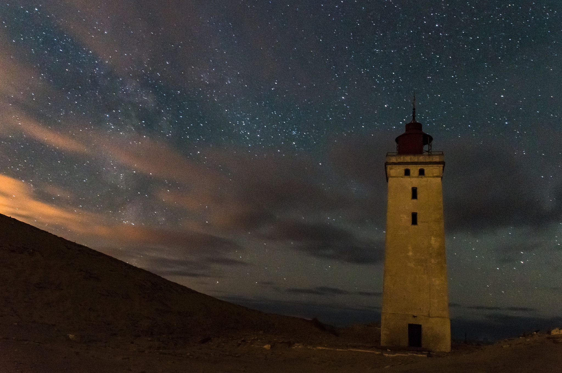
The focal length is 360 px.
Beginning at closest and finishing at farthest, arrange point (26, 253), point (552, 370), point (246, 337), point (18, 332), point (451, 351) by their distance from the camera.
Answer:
point (552, 370) → point (18, 332) → point (451, 351) → point (246, 337) → point (26, 253)

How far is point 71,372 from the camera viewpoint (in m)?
12.1

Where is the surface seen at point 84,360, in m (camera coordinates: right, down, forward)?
(-7.49, 6.66, 13.91)

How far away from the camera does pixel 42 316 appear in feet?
70.8

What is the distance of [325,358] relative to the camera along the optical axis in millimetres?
17578

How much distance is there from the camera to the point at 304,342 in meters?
24.0

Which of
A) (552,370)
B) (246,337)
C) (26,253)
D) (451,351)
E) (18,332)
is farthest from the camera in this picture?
(26,253)

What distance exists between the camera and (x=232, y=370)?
14.9 metres

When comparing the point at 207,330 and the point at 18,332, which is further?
the point at 207,330

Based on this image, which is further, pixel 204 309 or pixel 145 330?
pixel 204 309

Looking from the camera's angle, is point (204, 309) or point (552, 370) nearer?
point (552, 370)

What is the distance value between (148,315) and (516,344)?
24132mm

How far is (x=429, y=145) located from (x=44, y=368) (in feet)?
85.8

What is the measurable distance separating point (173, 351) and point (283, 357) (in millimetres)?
5763

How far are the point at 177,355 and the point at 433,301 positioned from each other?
1491cm

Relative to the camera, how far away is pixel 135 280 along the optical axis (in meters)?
34.8

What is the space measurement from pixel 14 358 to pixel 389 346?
18.3m

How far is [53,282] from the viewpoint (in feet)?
87.4

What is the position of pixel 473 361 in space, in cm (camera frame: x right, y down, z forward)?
(715, 652, 1356)

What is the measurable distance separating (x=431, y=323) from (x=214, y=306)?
22.1m

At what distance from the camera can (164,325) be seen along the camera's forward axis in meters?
27.0

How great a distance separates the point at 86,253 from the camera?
36312 mm

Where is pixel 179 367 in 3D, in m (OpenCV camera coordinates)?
(-4.11, 7.31, 14.74)
